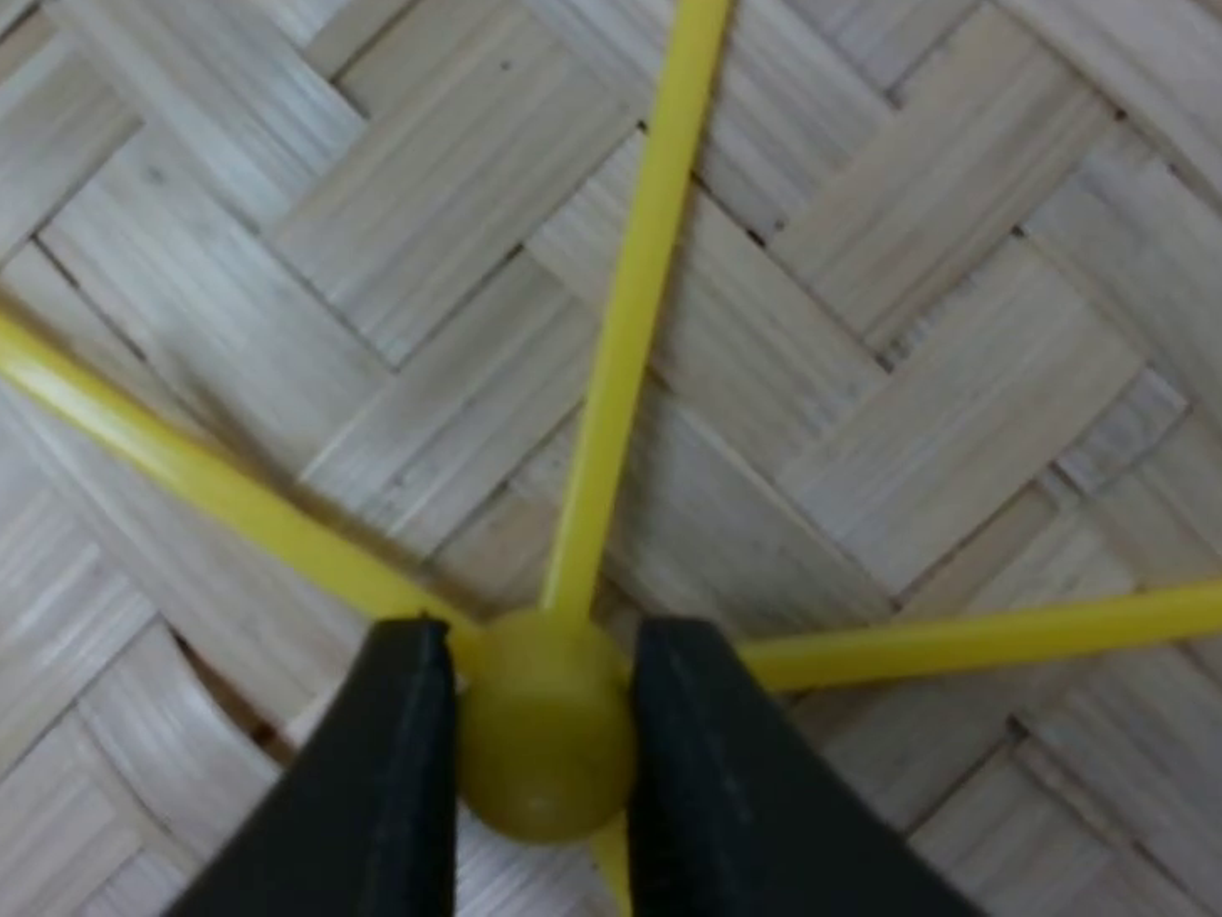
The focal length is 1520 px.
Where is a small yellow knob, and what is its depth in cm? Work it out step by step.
Location: (541, 717)
Opposite edges: (547, 615), (547, 842)
Span in pixels = 842 - 615 = 227 px
Real span ~ 1.8 cm
Distance = focal length * real span / span in pixels = 1520 * 1.8 / 227 = 12.1 cm
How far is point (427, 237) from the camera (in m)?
0.13
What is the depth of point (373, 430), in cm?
13.4
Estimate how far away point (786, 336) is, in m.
0.13
